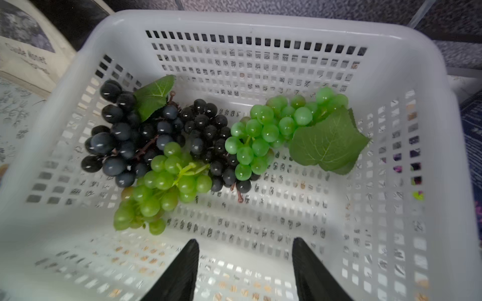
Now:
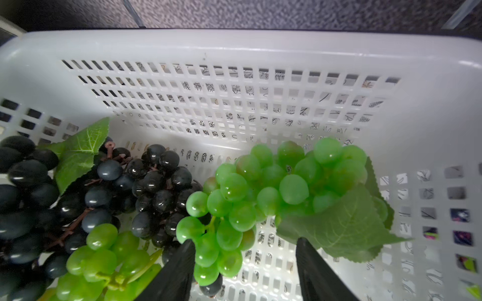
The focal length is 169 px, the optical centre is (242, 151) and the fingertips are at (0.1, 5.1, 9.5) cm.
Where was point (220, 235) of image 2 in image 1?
[254, 146]
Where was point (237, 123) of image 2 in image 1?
[262, 84]
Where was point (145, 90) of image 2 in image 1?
[199, 56]
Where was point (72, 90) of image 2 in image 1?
[143, 55]
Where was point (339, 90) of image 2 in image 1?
[332, 56]
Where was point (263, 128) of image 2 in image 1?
[279, 91]
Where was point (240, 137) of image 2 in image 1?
[261, 97]
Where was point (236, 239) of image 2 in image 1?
[264, 150]
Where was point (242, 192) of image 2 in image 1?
[270, 118]
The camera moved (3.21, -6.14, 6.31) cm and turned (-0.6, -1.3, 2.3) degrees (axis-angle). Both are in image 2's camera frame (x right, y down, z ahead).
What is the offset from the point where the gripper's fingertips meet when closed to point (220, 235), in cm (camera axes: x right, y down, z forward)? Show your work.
Same point in image 1: (254, 146)
Lens distortion: small
Corrected for the turn = (254, 146) rotated by (0.6, 1.3, -2.3) degrees = (258, 144)
Disparity in y = 144 - 235 = -91 px
Pixels from centre = 144 - 151 = -7 px
Depth = (focal length * move down - pixels from centre * move ahead) / disparity = (169 * (-6.14) - (-7) * 6.31) / (-91) = (-1037.66 - (-44.17)) / (-91) = -993.49 / (-91) = 10.9 cm
Right of the camera ~ -1.4 cm
Down from the camera ~ 5.1 cm
From the fingertips = (right, down, depth) - fingertips = (-1.4, 5.1, 10.9) - (0.1, 5.1, 9.5) = (-1.5, 0.0, 1.4) cm
Between the fingers? maybe
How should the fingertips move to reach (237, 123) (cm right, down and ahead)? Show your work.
Same point in image 1: (262, 84)
Lens distortion: small, but non-square pixels can throw off triangulation
Depth by eye ~ 16.1 cm
Right of the camera ~ -0.5 cm
Down from the camera ~ -2.5 cm
From the fingertips = (right, down, depth) - fingertips = (-0.5, -2.5, 16.1) - (0.1, 5.1, 9.5) = (-0.6, -7.6, 6.6) cm
Between the fingers? no
